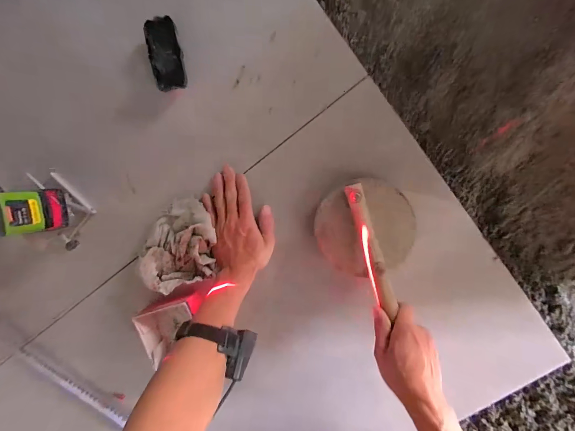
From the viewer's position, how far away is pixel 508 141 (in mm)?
496

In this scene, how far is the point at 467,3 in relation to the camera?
0.492 m

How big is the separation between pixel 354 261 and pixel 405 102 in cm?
27.7

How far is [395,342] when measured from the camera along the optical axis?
0.394 meters

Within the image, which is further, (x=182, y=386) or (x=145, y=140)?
(x=145, y=140)

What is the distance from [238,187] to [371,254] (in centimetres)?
24.6

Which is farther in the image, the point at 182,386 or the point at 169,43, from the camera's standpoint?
the point at 169,43

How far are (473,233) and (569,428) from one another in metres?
0.397

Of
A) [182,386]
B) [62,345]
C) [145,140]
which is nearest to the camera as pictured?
[182,386]

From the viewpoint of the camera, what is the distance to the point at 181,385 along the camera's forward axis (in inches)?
13.14

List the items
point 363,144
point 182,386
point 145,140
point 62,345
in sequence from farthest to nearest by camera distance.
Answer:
point 62,345, point 145,140, point 363,144, point 182,386

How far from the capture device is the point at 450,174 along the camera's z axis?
1.636 ft

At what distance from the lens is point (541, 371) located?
20.26 inches

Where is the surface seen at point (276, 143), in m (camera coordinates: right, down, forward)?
(-0.019, -0.121, 0.497)

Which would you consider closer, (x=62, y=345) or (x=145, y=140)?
(x=145, y=140)

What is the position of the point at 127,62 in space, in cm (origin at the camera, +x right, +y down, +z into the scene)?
(-27.9, -26.7, 51.3)

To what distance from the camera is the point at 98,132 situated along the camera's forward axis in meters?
0.524

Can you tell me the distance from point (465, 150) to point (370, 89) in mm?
193

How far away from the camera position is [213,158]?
51.7 centimetres

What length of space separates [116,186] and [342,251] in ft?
1.388

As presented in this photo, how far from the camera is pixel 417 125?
1.621ft

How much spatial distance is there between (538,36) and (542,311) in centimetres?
46.4

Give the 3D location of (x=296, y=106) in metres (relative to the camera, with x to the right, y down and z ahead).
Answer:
(0.015, -0.179, 0.484)
